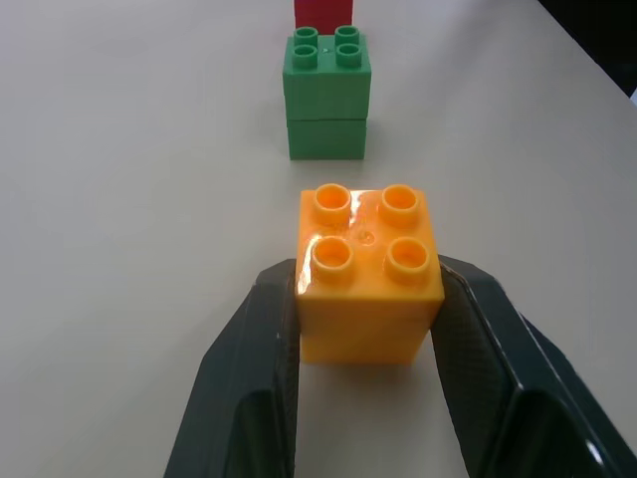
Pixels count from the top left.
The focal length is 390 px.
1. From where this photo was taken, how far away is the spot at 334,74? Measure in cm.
13.2
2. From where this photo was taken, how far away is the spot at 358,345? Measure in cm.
9.5
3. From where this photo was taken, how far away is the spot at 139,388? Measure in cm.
9.7
